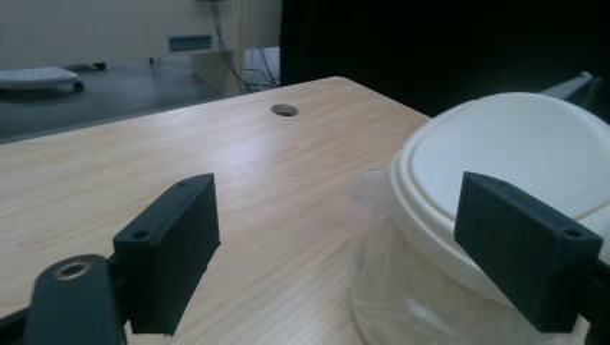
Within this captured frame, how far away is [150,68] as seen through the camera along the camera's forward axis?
2.038 m

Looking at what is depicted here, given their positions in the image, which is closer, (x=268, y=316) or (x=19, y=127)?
(x=268, y=316)

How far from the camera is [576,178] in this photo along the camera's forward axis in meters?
0.156

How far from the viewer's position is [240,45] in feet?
5.308

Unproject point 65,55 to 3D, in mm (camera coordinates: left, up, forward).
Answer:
(920, 451, 1187)

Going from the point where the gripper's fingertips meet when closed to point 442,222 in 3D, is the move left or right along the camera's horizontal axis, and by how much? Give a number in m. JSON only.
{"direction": "right", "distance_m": 0.060}

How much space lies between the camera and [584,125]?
0.168m

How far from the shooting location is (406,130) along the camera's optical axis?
56.5cm

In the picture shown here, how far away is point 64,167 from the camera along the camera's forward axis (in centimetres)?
35.7

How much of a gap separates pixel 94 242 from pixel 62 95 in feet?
5.739

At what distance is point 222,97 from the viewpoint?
1.855m

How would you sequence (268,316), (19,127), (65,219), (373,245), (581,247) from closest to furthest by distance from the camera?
1. (581,247)
2. (373,245)
3. (268,316)
4. (65,219)
5. (19,127)

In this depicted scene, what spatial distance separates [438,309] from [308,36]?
58.43 inches

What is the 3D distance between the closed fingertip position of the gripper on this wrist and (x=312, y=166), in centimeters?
31.8

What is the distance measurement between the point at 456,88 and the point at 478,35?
0.618 feet

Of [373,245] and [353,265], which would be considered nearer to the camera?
[373,245]

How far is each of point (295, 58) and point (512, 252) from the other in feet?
5.209

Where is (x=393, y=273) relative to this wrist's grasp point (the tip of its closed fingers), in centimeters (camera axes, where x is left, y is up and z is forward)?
(-4.4, -5.4, 7.7)

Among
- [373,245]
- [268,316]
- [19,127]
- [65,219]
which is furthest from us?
[19,127]

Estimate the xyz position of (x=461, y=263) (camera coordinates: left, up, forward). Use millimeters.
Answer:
(-76, -44, 151)

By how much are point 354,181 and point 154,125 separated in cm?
33.3

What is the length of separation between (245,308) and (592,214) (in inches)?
9.16

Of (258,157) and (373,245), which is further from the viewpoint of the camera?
(258,157)

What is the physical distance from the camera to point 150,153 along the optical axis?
1.320 ft

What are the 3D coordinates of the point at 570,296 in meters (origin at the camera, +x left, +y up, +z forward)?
(-0.056, -0.026, 0.066)

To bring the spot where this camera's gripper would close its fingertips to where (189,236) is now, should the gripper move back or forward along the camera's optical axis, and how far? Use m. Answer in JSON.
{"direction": "back", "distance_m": 0.036}

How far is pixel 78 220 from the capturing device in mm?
301
